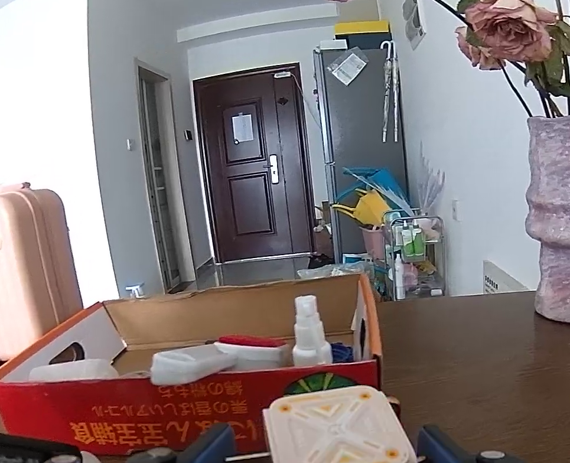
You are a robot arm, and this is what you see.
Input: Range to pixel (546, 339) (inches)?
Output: 15.7 inches
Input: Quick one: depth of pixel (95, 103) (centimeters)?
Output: 273.0 centimeters
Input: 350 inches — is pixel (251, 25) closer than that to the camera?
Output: yep
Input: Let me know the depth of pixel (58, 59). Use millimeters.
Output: 2601 millimeters
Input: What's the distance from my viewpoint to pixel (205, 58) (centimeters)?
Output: 465.0 centimeters
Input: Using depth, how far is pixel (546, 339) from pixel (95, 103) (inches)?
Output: 117.6 inches
